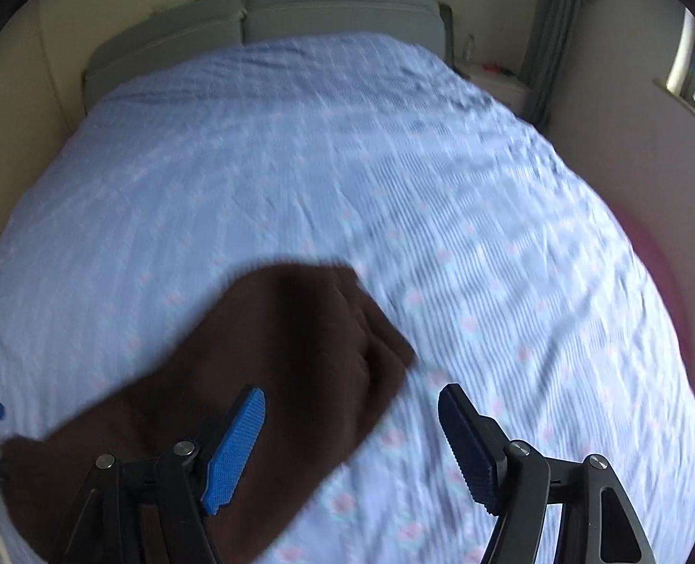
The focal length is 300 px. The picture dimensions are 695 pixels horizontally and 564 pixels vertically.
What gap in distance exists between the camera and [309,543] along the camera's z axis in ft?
0.581

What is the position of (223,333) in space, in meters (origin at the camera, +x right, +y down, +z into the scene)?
(-0.117, 0.046, 0.260)

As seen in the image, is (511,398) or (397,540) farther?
(511,398)

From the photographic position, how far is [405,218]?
1.247 ft

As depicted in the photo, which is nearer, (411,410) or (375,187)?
(411,410)

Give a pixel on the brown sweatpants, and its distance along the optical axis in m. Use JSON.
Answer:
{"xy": [270, 371], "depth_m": 0.247}

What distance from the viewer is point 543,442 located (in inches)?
8.73

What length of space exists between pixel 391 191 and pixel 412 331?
0.215 m

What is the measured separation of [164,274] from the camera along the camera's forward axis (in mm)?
320

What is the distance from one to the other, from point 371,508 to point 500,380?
17.5 centimetres

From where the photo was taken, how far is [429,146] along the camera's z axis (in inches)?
19.77

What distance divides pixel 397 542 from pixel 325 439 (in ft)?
0.386

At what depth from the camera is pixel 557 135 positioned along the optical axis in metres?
1.223

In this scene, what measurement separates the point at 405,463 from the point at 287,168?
421 mm

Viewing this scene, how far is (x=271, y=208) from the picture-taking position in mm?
381

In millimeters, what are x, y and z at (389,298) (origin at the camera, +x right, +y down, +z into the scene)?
(43, 17, 310)

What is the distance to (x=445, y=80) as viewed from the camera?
0.807m

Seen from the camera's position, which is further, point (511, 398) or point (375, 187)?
point (375, 187)
